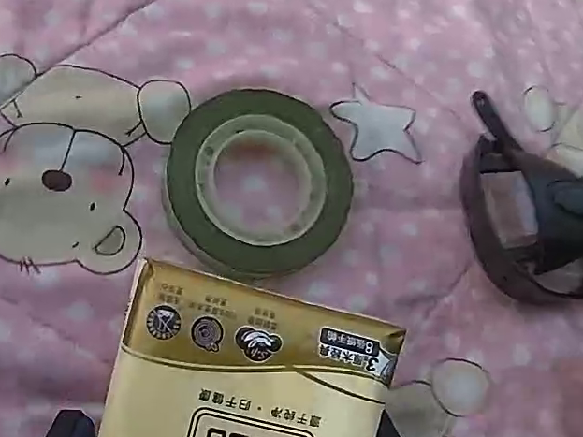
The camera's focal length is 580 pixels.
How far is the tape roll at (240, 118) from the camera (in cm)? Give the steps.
Physical size ≈ 4.9 cm
Edges: (165, 184), (353, 184)
Apparent size = 353 - 165 = 188 px
Distance = focal length × physical size / apparent size = 580 × 4.9 / 188 = 15.1 cm
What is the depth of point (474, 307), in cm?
15.5
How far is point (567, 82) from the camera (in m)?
0.19
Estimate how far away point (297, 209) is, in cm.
14.6
